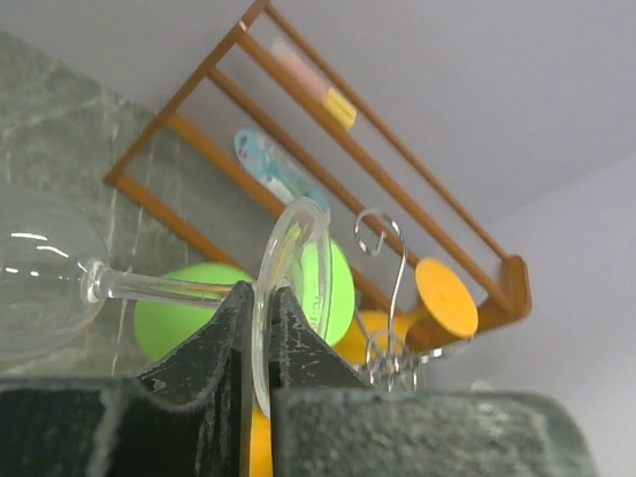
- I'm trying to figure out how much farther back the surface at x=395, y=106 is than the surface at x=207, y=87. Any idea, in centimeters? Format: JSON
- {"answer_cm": 14.7}
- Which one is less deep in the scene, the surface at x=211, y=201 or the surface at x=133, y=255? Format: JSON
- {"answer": "surface at x=133, y=255"}
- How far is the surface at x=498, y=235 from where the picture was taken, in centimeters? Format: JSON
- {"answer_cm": 101.7}
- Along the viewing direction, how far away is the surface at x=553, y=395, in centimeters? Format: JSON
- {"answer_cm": 82.6}
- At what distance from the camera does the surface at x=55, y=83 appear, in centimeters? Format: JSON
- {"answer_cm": 64.1}
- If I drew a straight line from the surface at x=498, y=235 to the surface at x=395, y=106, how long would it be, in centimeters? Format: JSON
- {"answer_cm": 39.5}
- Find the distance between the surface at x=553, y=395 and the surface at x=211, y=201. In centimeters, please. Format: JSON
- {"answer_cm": 63.5}
